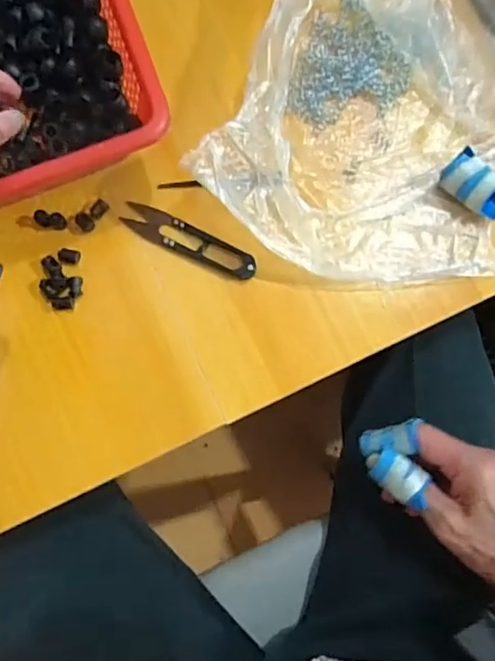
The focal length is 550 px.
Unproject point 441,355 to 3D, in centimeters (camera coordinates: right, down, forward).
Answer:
(15.4, 2.0, 44.4)

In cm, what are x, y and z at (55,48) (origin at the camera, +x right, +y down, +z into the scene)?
(-13.6, -20.0, 37.9)

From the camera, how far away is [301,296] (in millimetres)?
381

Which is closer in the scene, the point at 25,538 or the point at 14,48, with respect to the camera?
the point at 14,48

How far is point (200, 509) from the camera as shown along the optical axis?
2.753 feet

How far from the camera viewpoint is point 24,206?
0.392 metres

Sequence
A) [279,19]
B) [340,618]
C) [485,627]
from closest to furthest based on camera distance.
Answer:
[485,627] < [279,19] < [340,618]

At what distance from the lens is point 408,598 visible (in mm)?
377

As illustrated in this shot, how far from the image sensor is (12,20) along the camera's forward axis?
14.69 inches

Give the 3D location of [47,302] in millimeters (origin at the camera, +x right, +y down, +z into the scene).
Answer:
(-141, -20, 380)

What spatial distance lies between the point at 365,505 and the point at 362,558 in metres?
0.039

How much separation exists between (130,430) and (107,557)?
0.147 metres

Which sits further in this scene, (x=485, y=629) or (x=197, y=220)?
(x=197, y=220)

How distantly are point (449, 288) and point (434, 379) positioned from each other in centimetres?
8.9

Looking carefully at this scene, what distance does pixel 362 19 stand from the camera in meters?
0.404

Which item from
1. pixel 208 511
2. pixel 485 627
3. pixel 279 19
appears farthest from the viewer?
pixel 208 511

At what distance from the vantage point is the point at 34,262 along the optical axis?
1.260 ft

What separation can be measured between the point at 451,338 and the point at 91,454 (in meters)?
0.292

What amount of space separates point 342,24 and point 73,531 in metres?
0.450

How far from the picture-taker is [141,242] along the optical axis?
1.262 ft

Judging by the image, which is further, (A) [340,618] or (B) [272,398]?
(A) [340,618]

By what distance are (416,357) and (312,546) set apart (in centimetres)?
18.4

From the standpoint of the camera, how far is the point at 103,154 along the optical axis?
12.61 inches
